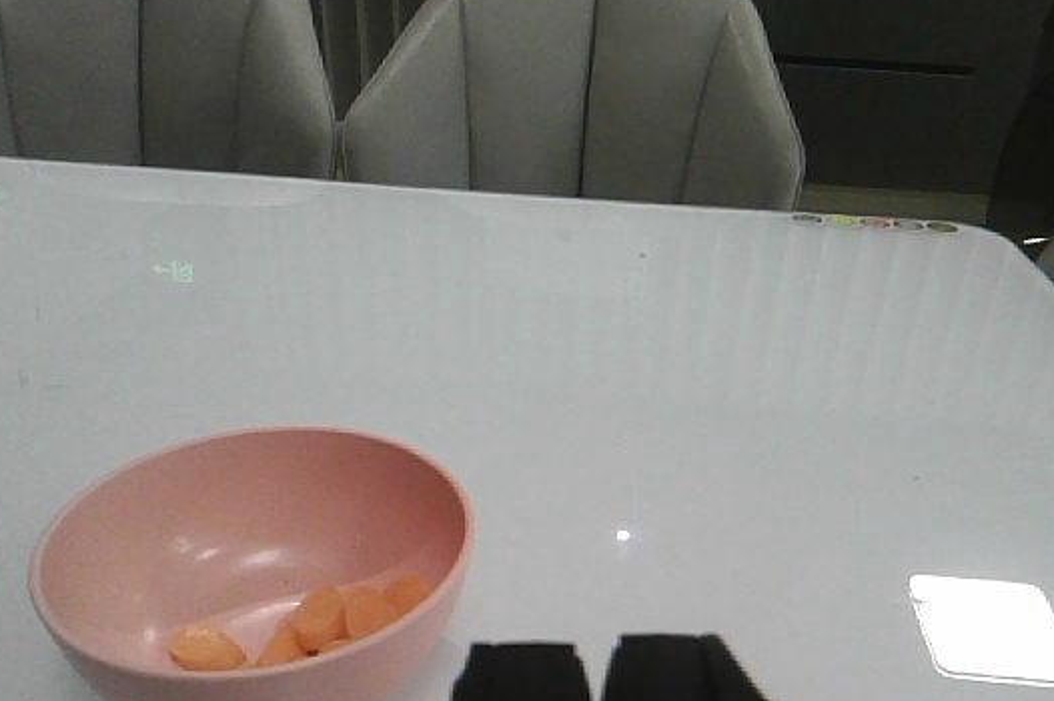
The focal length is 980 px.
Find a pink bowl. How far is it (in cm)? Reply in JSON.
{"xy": [215, 529], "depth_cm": 37.0}
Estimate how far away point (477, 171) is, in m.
1.10
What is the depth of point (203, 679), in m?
0.26
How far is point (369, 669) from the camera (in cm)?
28.3
